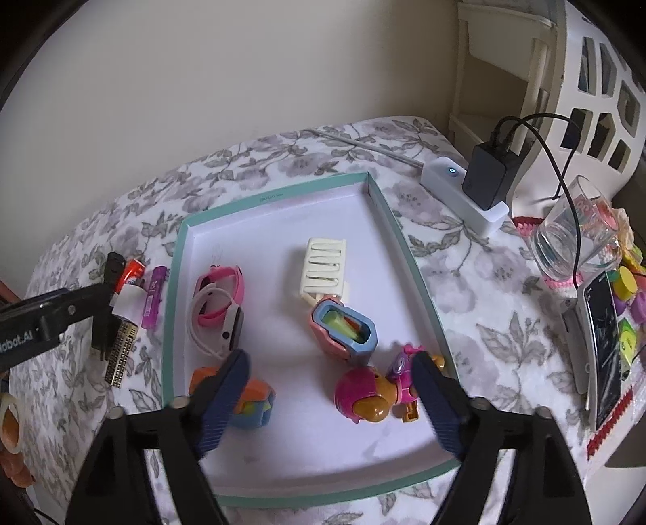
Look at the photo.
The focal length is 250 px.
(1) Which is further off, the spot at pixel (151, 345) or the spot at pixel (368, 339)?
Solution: the spot at pixel (151, 345)
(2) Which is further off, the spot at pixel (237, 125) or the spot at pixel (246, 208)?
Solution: the spot at pixel (237, 125)
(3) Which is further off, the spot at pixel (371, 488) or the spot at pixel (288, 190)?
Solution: the spot at pixel (288, 190)
